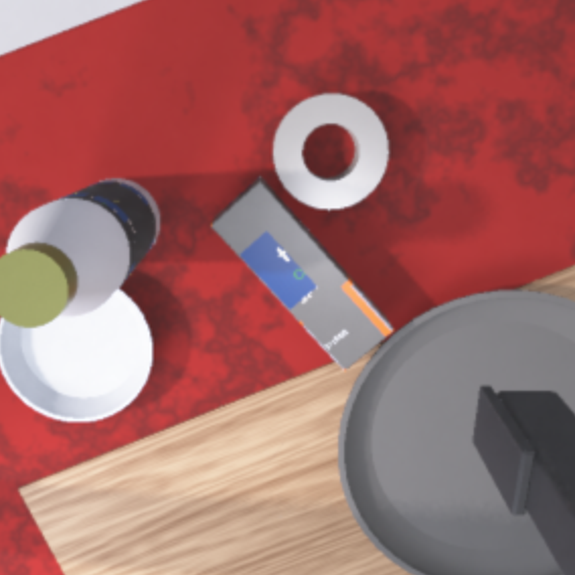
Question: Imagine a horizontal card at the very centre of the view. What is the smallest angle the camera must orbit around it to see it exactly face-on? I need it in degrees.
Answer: 16

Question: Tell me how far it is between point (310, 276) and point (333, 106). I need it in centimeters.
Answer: 9

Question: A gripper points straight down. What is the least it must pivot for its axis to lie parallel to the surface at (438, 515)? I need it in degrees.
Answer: 90

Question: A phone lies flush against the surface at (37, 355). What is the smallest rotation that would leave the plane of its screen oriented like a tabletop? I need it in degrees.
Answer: 1

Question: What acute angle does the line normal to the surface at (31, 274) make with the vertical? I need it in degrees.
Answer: 0

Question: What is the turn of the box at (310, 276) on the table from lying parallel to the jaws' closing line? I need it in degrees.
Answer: 47

